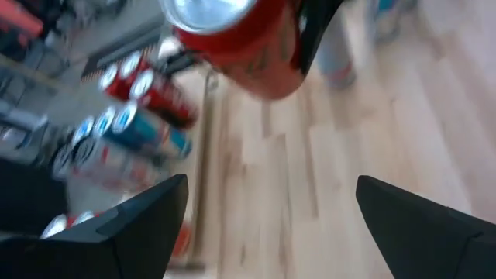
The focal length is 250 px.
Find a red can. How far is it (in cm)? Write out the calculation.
Location: (157, 94)
Edge pixels: (135, 80), (197, 118)
Size in the image = √((197 − 135)² + (118 − 80)²) = 73 px
Real size ≈ 13.1 cm
Depth = focal length × real size ÷ size in the image = 250 × 13.1 ÷ 73 = 44.9 cm
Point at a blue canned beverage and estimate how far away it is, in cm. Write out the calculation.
Location: (138, 126)
Edge pixels: (118, 114), (185, 156)
Size in the image = √((185 − 118)² + (156 − 114)²) = 79 px
Real size ≈ 13.7 cm
Depth = focal length × real size ÷ size in the image = 250 × 13.7 ÷ 79 = 43.4 cm
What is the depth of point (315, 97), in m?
0.46
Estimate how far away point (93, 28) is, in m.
3.88
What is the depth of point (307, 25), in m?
0.17
